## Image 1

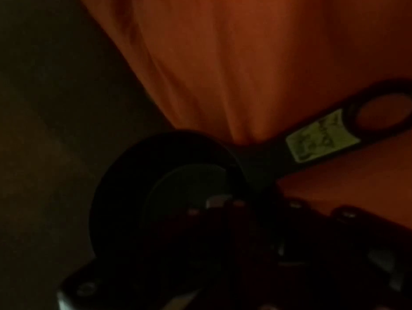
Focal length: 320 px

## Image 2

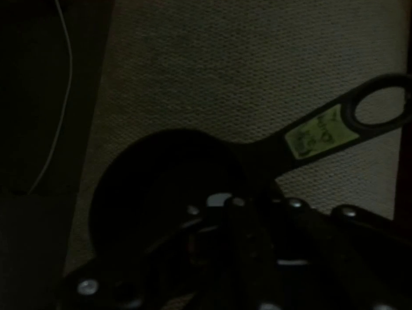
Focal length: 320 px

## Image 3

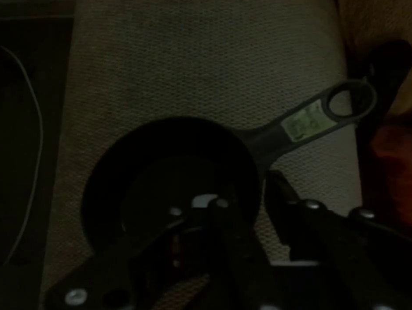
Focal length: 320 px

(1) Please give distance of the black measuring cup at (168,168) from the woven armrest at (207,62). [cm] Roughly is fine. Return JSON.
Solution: {"result_cm": 8}
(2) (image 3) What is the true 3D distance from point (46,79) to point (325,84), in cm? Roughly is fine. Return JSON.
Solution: {"result_cm": 86}
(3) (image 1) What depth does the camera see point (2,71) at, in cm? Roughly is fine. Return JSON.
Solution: {"result_cm": 26}
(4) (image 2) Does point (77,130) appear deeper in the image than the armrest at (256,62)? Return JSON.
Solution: {"result": true}
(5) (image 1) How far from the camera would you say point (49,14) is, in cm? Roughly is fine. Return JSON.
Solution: {"result_cm": 29}
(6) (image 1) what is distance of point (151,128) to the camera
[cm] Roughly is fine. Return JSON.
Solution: {"result_cm": 30}
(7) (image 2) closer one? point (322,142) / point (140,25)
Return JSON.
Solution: {"result": "point (322,142)"}
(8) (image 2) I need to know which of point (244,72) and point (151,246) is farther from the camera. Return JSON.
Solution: {"result": "point (244,72)"}
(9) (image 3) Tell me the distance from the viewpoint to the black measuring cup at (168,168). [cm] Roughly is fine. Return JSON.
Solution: {"result_cm": 20}
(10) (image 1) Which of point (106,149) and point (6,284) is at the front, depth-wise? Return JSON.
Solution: {"result": "point (6,284)"}
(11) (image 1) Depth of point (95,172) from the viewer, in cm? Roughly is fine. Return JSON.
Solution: {"result_cm": 27}
